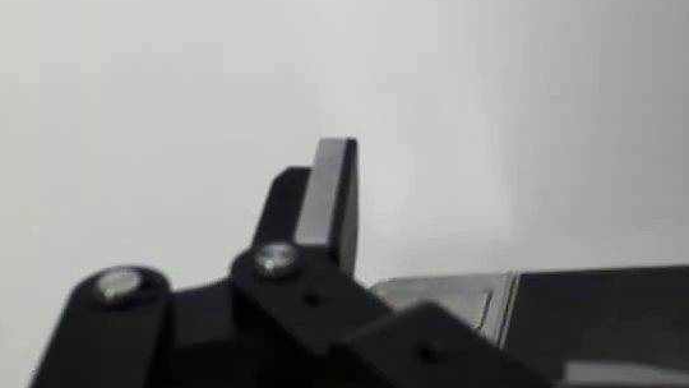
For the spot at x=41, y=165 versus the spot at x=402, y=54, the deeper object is the spot at x=41, y=165.
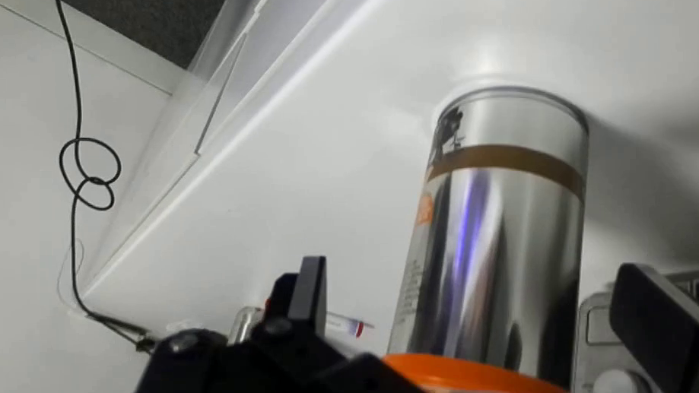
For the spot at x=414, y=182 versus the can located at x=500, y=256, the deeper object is the spot at x=414, y=182.
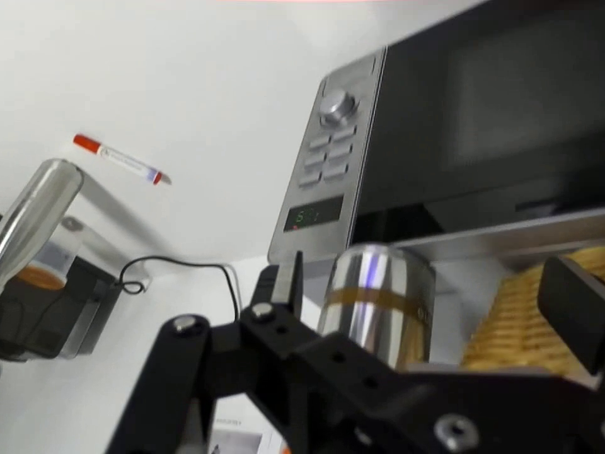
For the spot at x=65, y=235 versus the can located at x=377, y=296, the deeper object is the spot at x=65, y=235.
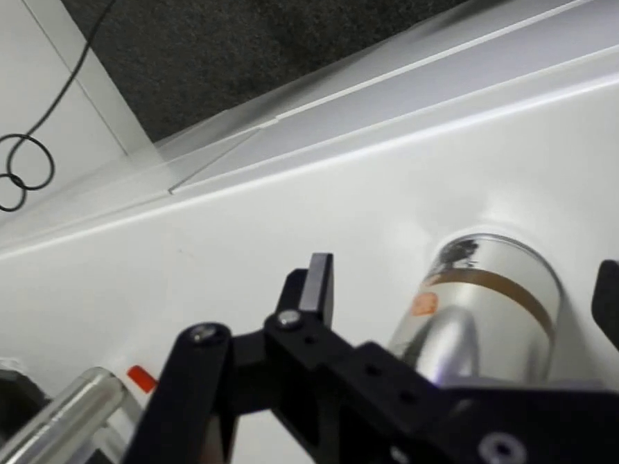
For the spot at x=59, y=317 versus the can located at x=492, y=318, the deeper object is the spot at x=59, y=317.
